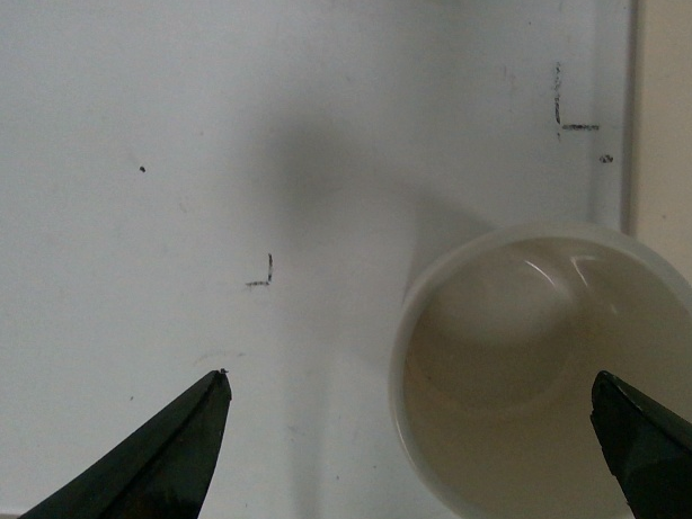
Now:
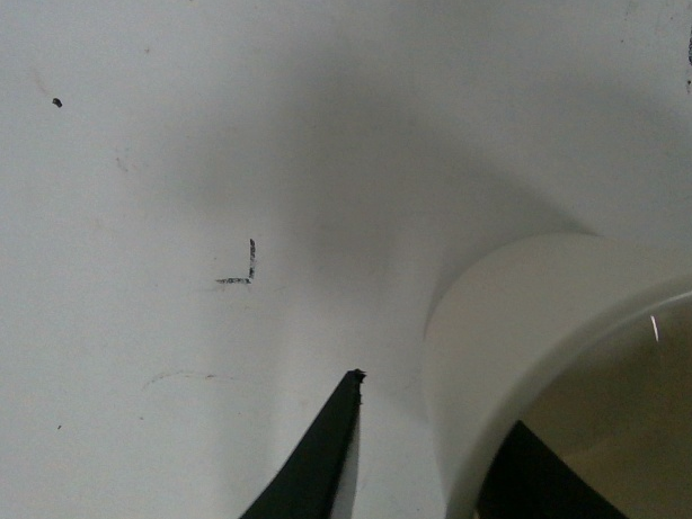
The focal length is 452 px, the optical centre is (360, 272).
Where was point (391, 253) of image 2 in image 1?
[366, 259]
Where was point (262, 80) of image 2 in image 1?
[275, 149]
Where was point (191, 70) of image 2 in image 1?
[228, 145]
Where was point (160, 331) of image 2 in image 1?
[206, 322]
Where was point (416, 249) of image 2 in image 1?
[383, 255]
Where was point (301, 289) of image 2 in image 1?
[304, 287]
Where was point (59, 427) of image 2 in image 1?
[131, 398]
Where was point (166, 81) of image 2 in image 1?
[212, 153]
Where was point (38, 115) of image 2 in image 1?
[130, 178]
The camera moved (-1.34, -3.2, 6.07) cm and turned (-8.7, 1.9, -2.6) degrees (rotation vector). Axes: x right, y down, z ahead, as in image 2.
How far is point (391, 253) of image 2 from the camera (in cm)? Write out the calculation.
In image 1: (366, 259)
Lens distortion: small
With the camera's turn undone = (366, 259) rotated by (8.7, -1.9, 2.6) degrees = (353, 189)
Shift in y = 189 - 253 = -64 px
Pixels from centre = 189 - 272 = -83 px
Depth = (focal length * move down - pixels from centre * move ahead) / shift = (452 * (-3.2) - (-83) * 6.07) / (-64) = (-1446.4 - (-503.81)) / (-64) = -942.59 / (-64) = 14.7 cm
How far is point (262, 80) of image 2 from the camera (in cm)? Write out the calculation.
In image 1: (275, 149)
Lens distortion: small
With the camera's turn undone = (275, 149) rotated by (8.7, -1.9, 2.6) degrees = (262, 66)
Shift in y = 66 - 80 = -14 px
Pixels from centre = 66 - 272 = -206 px
Depth = (focal length * move down - pixels from centre * move ahead) / shift = (452 * (-3.2) - (-206) * 6.07) / (-14) = (-1446.4 - (-1250.42)) / (-14) = -195.98 / (-14) = 14.0 cm
